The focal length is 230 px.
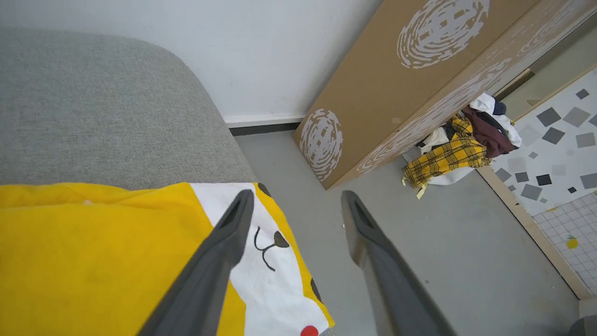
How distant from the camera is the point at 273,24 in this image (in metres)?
0.47

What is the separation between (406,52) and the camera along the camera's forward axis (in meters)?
0.47

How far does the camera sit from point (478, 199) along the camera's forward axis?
1161 millimetres

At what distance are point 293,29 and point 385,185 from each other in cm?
63.4

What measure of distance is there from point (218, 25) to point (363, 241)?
1.544 ft

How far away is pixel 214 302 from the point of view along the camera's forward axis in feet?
0.22

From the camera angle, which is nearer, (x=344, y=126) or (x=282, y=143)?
(x=344, y=126)

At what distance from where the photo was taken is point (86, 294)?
11.5cm

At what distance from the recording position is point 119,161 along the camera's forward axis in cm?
18.4

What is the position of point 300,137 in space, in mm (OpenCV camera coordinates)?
(11, -98, 765)

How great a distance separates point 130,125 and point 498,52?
613mm

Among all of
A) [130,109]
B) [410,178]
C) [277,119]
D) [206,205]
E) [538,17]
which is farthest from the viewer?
[410,178]

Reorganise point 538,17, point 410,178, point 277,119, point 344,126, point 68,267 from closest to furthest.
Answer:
point 68,267 < point 538,17 < point 344,126 < point 277,119 < point 410,178

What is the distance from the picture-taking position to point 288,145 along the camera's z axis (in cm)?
77.1

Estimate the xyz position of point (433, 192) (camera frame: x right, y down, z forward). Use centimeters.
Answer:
(60.4, 11.5, 100.7)

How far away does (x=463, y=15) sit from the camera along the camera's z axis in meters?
0.39

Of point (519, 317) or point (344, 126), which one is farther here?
point (519, 317)

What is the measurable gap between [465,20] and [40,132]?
0.59 metres

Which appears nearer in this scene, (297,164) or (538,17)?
(538,17)

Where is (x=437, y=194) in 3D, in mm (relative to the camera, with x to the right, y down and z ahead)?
(622, 124, 1012)

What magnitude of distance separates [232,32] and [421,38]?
370mm

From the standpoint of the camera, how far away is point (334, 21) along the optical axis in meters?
0.53

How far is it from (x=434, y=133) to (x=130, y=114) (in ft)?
3.02
